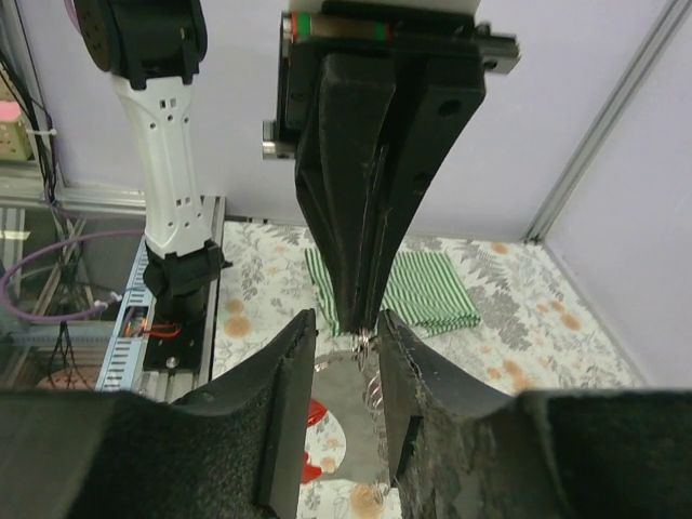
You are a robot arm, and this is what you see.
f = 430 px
Give the 3D distance separating pixel x=475, y=281 and pixel x=173, y=281.
[A] 0.553 m [B] 0.301 m
A
Which sits closer to the camera, pixel x=457, y=224 or pixel x=570, y=116, in this frame?
[A] pixel x=570, y=116 [B] pixel x=457, y=224
A
What's farther from the viewpoint: pixel x=475, y=281 or pixel x=21, y=398?
[A] pixel x=21, y=398 [B] pixel x=475, y=281
B
Can you tell how far pixel x=173, y=281 is from the camera?
[A] 1.029 m [B] 0.720 m [C] 0.503 m
C
which one closer to camera, pixel x=236, y=280 or pixel x=586, y=227?
[A] pixel x=236, y=280 [B] pixel x=586, y=227
A
Between pixel x=236, y=280 and pixel x=586, y=227, what's the distance?
[A] 0.722 m [B] 0.337 m
A
